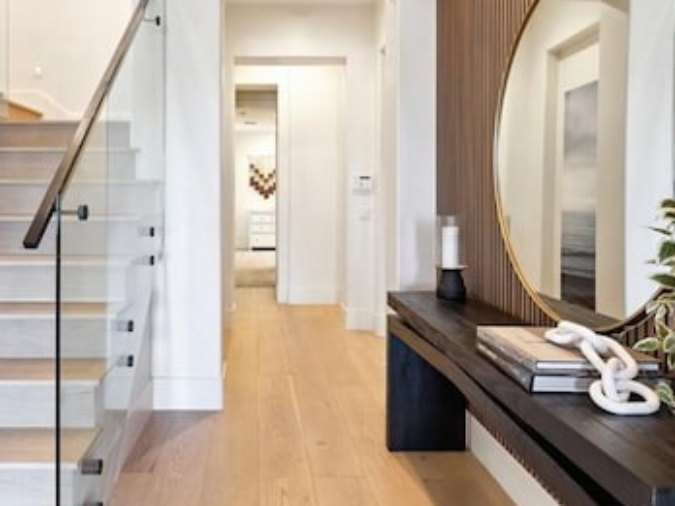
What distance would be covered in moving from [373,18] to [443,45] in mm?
2320

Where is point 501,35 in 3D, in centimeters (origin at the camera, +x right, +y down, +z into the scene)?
(69, -93, 264)

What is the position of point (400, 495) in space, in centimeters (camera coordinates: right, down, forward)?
(24, 98, 264)

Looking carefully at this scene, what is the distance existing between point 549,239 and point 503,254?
1.41 feet

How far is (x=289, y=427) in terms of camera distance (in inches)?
130

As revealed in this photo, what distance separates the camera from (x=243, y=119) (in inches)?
455

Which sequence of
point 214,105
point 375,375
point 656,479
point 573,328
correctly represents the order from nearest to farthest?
1. point 656,479
2. point 573,328
3. point 214,105
4. point 375,375

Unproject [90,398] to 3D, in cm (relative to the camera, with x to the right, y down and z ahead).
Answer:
(-85, 49, 204)

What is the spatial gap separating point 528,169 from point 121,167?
5.45 ft

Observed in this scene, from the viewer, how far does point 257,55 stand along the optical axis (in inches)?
206

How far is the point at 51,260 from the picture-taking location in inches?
108

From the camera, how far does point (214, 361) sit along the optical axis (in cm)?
350

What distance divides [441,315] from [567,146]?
2.68 feet

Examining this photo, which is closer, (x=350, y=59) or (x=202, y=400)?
(x=202, y=400)

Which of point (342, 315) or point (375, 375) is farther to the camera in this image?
point (342, 315)

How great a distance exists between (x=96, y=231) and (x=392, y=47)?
243 cm

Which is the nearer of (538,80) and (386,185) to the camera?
(538,80)

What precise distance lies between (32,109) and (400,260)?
311cm

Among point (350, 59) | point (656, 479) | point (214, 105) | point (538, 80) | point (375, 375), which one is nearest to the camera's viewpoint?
point (656, 479)

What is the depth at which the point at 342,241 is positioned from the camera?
626 cm

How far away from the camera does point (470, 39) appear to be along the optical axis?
2.98 metres

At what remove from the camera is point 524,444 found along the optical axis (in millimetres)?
1545

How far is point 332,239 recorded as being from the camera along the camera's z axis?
21.7 feet
